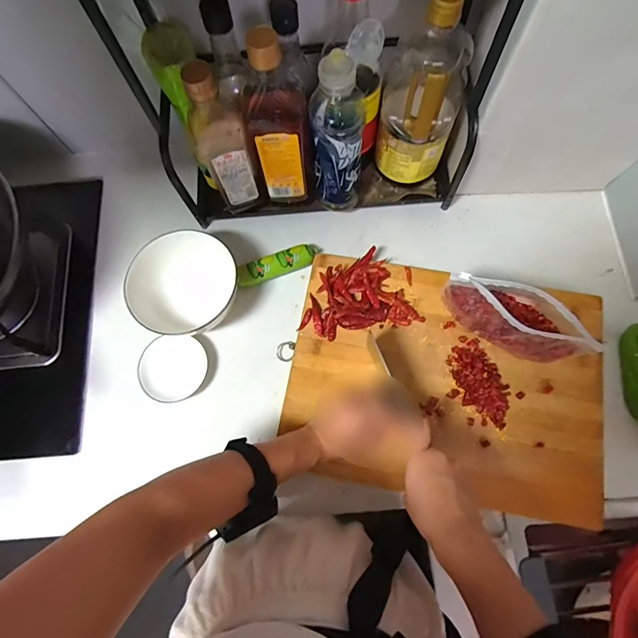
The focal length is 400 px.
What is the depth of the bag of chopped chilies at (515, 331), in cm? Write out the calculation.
Edges: (449, 277), (600, 353)
Real size ≈ 21.8 cm
Size in the image = √((600 − 449)² + (353 − 277)²) = 169 px
Distance = focal length × real size / size in the image = 400 × 21.8 / 169 = 51.6 cm
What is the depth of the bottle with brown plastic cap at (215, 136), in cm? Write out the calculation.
Edges: (198, 58), (239, 211)
Real size ≈ 20.1 cm
Size in the image = √((239 − 198)² + (211 − 58)²) = 158 px
Distance = focal length × real size / size in the image = 400 × 20.1 / 158 = 50.9 cm
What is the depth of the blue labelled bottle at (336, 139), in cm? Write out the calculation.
Edges: (337, 48), (336, 210)
Real size ≈ 21.2 cm
Size in the image = √((337 − 336)² + (210 − 48)²) = 162 px
Distance = focal length × real size / size in the image = 400 × 21.2 / 162 = 52.3 cm
